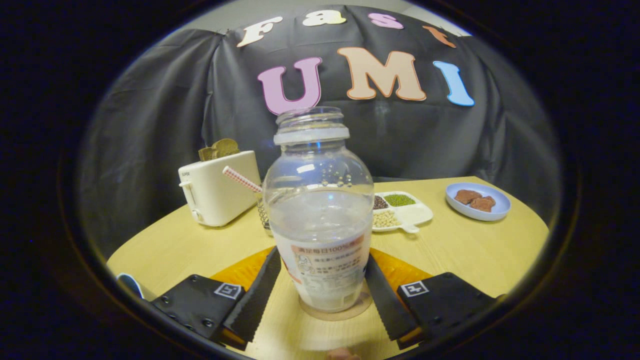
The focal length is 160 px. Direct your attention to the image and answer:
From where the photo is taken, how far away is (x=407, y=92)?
47.1 centimetres

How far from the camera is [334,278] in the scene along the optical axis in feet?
0.295

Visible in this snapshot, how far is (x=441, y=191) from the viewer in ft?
1.243

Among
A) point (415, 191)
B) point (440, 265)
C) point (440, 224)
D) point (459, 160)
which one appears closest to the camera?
point (440, 265)

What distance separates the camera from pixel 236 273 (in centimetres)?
8.5

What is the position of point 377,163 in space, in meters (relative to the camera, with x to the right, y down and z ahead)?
(0.211, -0.102, 0.615)

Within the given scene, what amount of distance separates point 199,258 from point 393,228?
1.135ft

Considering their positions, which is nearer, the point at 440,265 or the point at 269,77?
the point at 440,265

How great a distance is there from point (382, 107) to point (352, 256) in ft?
2.024

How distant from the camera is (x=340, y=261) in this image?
0.278 feet

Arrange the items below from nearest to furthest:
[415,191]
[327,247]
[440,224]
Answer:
[327,247]
[440,224]
[415,191]

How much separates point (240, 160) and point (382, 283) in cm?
41.0

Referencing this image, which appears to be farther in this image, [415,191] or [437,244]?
[415,191]

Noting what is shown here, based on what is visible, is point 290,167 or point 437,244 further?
point 437,244

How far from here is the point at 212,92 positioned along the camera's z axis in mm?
604

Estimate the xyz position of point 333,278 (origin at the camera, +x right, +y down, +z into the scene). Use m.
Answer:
(0.006, 0.068, 0.090)

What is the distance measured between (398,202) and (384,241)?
14.2cm

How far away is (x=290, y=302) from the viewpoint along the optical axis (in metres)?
0.135

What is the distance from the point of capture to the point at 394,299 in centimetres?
5.9

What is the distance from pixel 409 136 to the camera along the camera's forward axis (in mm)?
542

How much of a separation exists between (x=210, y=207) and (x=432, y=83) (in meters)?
0.887

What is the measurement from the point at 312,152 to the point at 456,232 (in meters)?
0.289

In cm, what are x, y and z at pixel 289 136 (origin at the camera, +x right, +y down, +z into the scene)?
(-1.8, -3.1, 8.3)
